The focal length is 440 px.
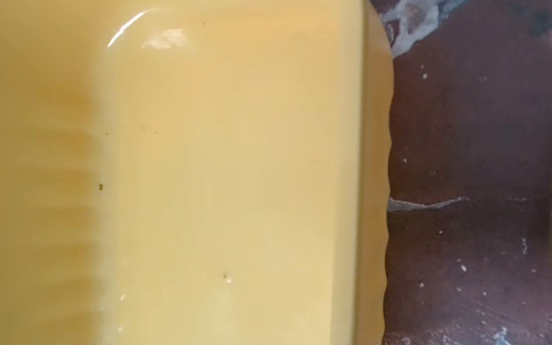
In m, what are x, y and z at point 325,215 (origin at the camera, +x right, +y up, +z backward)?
(0.020, -0.016, -0.172)

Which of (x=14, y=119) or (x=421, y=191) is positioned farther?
(x=14, y=119)

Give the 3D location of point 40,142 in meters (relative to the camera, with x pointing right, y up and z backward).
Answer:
(-0.094, 0.010, -0.215)

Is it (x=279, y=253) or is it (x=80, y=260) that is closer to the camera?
(x=279, y=253)

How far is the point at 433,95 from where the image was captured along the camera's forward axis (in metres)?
0.154

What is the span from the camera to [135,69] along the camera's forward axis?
0.222 metres

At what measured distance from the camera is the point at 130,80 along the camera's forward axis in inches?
8.80

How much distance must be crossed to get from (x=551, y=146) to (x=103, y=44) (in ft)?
0.627

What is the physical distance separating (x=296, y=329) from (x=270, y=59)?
0.334 feet

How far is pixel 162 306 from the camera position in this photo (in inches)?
8.47

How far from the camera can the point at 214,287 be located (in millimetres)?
200

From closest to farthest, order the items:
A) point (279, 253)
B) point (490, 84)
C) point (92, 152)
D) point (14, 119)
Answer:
point (490, 84) < point (279, 253) < point (14, 119) < point (92, 152)

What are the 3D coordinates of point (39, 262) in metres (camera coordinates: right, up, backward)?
(-0.096, -0.037, -0.214)

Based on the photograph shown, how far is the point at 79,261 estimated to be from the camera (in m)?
0.226

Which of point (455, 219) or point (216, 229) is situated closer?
point (455, 219)

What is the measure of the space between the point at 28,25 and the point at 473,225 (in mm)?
184

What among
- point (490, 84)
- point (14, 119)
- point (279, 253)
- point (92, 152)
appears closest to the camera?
point (490, 84)

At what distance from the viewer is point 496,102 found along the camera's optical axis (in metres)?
0.142

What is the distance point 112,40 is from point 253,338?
0.448 feet

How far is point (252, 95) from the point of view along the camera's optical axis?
0.191m

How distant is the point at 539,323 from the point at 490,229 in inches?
1.37

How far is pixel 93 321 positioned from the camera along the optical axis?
229 millimetres
